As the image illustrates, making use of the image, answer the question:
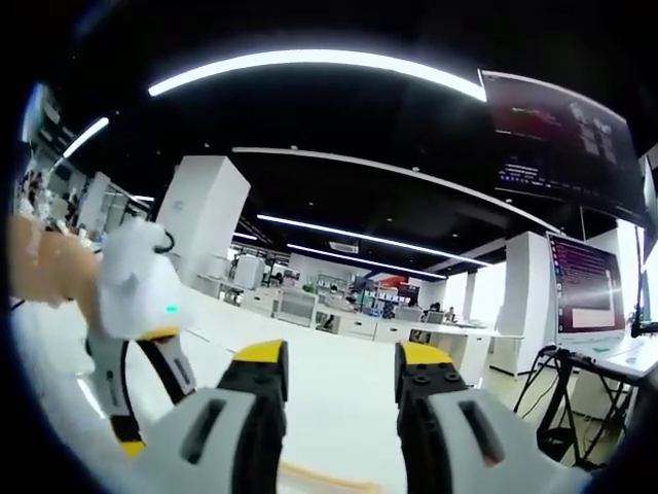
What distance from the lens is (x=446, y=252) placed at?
15.198 feet

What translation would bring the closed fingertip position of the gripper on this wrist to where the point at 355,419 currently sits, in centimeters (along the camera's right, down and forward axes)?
(0.8, 20.7, 13.1)

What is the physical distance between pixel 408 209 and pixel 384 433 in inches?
143.49

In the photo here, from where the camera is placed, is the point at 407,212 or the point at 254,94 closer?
the point at 254,94

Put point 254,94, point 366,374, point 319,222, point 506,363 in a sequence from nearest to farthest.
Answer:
point 366,374 < point 254,94 < point 506,363 < point 319,222

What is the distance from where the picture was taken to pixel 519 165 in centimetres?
32.8

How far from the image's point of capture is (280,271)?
455.3 cm

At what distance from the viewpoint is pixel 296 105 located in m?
2.02

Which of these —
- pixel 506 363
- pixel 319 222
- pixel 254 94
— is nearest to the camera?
pixel 254 94

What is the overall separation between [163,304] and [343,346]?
0.78m

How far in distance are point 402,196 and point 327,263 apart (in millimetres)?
2272

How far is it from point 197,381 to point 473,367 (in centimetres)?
293.0

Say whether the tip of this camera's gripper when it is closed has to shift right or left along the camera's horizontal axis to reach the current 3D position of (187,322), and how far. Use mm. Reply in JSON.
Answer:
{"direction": "left", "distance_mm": 110}

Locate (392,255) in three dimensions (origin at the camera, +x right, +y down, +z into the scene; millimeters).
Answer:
(1108, 138, 4737)

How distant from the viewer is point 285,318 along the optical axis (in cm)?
225.7

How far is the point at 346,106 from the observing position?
196.4 cm

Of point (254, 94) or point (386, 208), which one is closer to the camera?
point (254, 94)

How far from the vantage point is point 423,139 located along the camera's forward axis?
2178 mm

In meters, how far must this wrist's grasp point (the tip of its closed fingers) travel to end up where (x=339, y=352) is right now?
0.63

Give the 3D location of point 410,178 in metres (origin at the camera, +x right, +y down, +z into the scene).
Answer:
(0.957, -0.993, 2.821)

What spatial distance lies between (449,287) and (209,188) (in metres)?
5.30

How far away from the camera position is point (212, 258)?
2527 mm

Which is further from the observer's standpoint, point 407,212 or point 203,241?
point 407,212

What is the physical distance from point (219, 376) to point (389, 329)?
6.985 feet

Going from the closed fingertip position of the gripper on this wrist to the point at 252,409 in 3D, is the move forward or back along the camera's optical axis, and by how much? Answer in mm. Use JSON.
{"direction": "back", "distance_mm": 77}

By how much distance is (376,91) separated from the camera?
1704 millimetres

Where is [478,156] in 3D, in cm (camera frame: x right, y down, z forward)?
(168.8, -114.8, 212.3)
